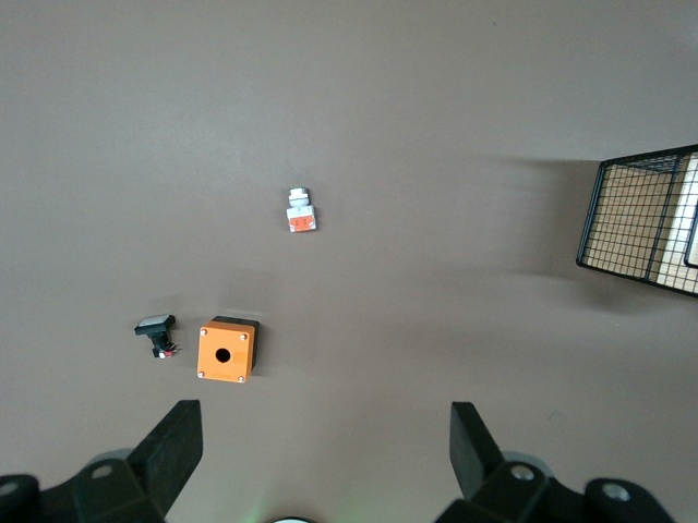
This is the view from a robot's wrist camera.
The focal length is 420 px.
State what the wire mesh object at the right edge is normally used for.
It is normally used for holding or storing things.
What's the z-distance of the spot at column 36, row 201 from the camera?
64.0 centimetres.
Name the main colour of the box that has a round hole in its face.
The box is orange.
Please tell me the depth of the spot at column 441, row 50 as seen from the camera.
60.0 centimetres.
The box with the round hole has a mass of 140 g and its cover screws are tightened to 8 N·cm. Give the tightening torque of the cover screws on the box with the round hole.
The cover screws are tightened to 8 N·cm.
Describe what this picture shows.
Two dark gripper fingers reach in from the bottom over a plain grey surface holding an orange box with a round hole, a small white and orange block, a small black part with a grey top, and a black wire basket at the right edge.
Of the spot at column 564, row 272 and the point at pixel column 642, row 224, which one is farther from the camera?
The spot at column 564, row 272.
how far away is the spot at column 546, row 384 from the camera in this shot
66.8 centimetres.
